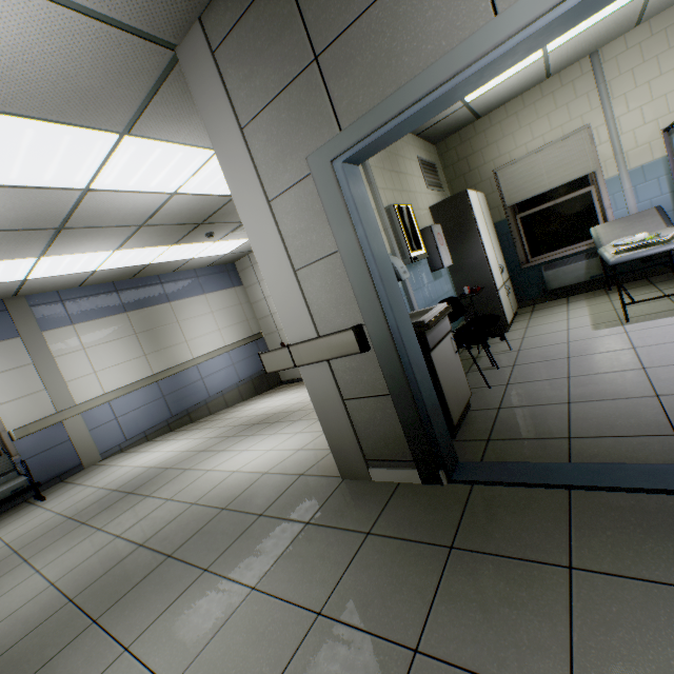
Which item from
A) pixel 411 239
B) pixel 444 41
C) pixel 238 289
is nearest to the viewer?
pixel 444 41

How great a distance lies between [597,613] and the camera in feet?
3.92

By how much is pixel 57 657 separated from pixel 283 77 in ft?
11.7

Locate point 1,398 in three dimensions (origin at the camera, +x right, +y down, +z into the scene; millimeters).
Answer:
(-5517, 1013, 5543)

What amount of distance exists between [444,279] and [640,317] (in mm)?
2247

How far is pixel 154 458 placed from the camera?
530 centimetres

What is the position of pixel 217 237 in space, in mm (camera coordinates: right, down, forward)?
(-2412, -2008, 6801)

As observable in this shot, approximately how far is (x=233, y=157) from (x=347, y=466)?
2.37 m

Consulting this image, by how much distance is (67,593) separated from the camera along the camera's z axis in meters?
2.49

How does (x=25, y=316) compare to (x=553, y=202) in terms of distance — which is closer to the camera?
(x=553, y=202)

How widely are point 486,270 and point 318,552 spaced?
4.25m

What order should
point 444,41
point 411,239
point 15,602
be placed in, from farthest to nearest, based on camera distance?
point 411,239 > point 15,602 > point 444,41

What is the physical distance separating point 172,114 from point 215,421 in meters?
5.72

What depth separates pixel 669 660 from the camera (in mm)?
1014

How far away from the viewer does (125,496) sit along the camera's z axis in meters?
4.03

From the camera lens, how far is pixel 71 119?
254 cm

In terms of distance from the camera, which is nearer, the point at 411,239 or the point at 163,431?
the point at 411,239

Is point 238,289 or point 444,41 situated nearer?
point 444,41

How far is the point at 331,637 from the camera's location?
1456 millimetres

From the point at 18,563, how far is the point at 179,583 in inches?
97.4

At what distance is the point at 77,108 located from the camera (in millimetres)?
2461

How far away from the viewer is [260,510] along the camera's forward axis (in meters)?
2.65

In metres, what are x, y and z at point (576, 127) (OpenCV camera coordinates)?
(3.58, -3.13, 5.04)
